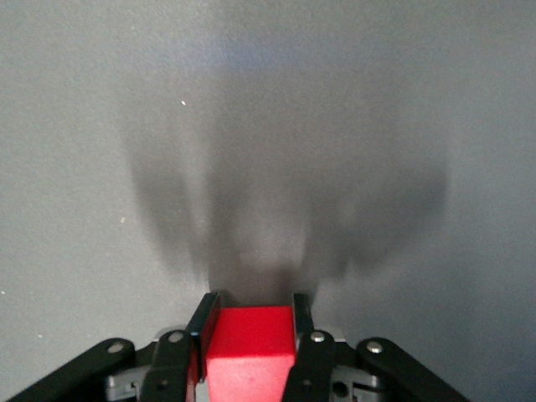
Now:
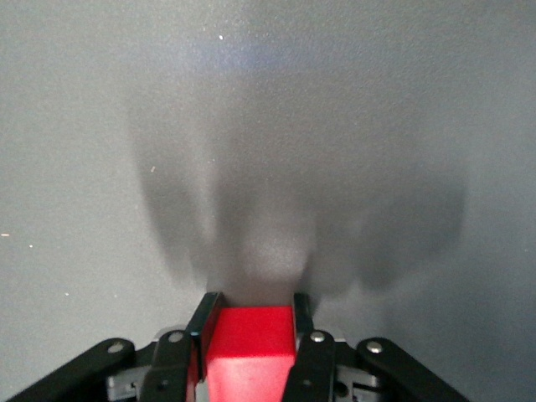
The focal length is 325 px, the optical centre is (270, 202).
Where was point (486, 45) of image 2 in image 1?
[419, 111]
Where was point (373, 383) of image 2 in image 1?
on the gripper
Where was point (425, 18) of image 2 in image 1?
[366, 87]
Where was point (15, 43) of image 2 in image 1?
out of view
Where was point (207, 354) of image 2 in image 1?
on the gripper
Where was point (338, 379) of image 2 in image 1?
on the gripper
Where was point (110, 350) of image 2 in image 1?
on the gripper
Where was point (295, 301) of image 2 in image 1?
on the gripper
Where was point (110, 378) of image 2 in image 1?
on the gripper
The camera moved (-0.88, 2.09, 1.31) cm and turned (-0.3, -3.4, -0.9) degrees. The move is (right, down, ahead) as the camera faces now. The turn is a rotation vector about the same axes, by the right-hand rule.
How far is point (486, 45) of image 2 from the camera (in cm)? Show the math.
Match in image 1: (419, 111)
Lens distortion: small
Corrected for the turn = (419, 111) rotated by (0.3, 3.4, 0.9) degrees = (445, 109)
Shift in y = 109 − 45 = 64 px
Pixels from centre = 109 − 202 = -93 px
Depth = (focal length × move down − pixels from centre × move ahead) ÷ shift = (325 × 2.09 − (-93) × 1.31) ÷ 64 = (679.25 − (-121.83)) ÷ 64 = 801.08 ÷ 64 = 12.5 cm
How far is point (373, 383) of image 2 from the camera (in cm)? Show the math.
Match in image 1: it moves with the camera, so can't triangulate
Estimated depth ≈ 10.0 cm
